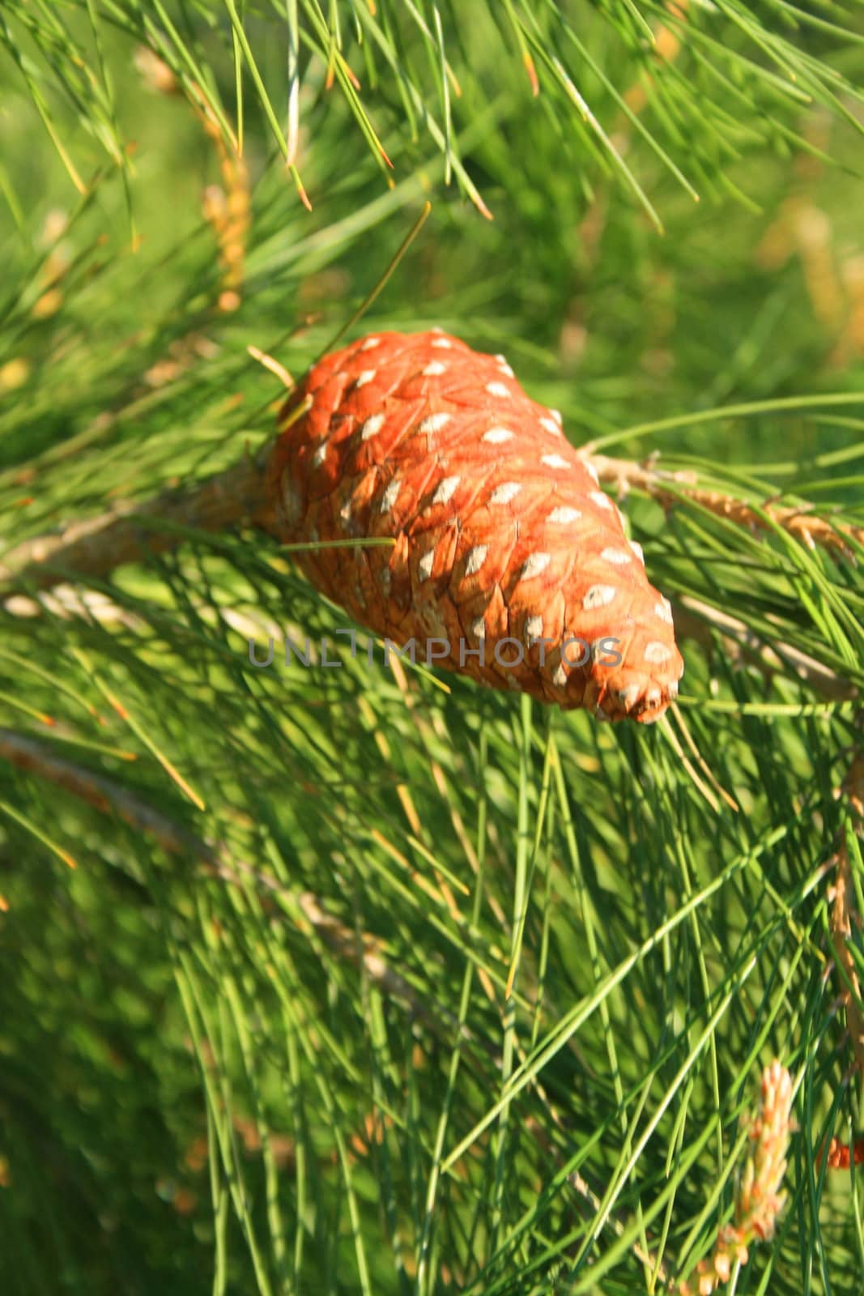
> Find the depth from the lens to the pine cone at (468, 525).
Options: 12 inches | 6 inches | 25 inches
12 inches
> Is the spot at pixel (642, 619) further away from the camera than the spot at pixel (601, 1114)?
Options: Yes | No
No
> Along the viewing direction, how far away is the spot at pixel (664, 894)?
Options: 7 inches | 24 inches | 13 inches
13 inches
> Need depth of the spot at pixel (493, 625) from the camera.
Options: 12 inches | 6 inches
12 inches
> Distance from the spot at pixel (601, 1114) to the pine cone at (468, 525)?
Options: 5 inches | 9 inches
5 inches
